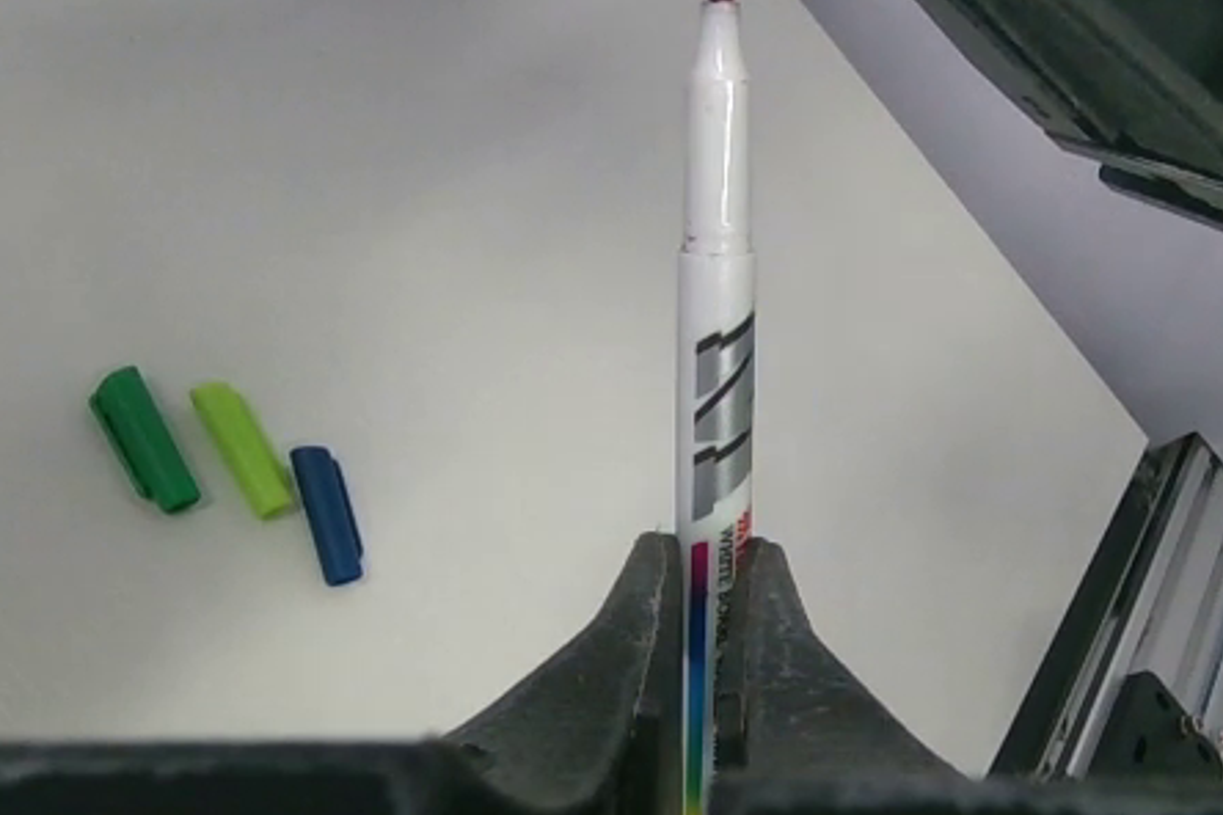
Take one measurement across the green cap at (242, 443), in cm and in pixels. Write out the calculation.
Real size ≈ 4.3 cm
Edge pixels: (209, 383), (281, 513)
Size in the image = √((281 - 209)² + (513 - 383)²) = 149 px
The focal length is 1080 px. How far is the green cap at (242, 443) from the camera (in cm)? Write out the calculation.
Distance = focal length × real size / size in the image = 1080 × 4.3 / 149 = 31.2 cm
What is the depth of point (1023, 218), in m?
0.636
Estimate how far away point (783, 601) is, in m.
0.117
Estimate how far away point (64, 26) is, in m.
0.331
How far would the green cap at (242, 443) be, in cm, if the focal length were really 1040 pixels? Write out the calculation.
Distance = focal length × real size / size in the image = 1040 × 4.3 / 149 = 30.0 cm
